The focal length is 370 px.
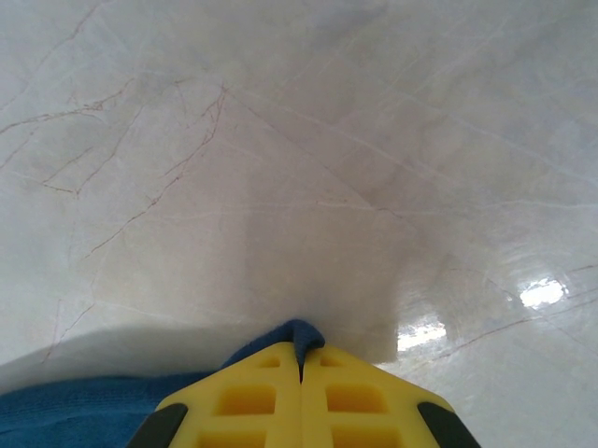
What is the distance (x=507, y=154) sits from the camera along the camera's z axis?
0.07 m

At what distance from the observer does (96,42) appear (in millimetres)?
73

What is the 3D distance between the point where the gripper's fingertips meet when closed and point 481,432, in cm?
5.2

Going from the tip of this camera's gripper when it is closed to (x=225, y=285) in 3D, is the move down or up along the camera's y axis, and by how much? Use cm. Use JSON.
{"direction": "up", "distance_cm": 2.0}

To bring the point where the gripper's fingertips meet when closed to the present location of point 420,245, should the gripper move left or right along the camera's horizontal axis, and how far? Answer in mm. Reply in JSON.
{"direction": "right", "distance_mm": 26}

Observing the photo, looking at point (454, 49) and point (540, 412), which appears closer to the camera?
point (454, 49)

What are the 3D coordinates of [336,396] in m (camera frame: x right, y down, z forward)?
(0.008, 0.033, 0.071)

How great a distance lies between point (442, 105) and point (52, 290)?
105 millimetres

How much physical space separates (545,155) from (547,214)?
0.01 metres

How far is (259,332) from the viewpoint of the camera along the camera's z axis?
0.09m

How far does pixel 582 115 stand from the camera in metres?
0.07

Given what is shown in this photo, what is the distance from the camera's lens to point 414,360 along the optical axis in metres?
0.09

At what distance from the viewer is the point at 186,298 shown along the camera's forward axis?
9.3 cm

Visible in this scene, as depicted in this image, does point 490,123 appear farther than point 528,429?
No

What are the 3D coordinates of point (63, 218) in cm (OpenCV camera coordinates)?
(-5.7, -0.2, 8.9)

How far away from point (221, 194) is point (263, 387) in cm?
4.1

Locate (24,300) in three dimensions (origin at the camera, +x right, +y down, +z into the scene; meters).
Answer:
(-0.075, 0.021, 0.101)

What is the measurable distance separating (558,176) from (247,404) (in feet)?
0.25

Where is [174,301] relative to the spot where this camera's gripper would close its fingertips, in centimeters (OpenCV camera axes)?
(-3.2, -1.6, 0.1)

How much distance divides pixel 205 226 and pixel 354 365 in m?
0.04

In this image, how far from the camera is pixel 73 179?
0.09m

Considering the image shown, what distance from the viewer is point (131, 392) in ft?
0.34

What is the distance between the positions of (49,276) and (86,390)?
36 millimetres

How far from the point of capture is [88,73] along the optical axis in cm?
7.6

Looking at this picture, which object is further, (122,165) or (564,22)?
(122,165)
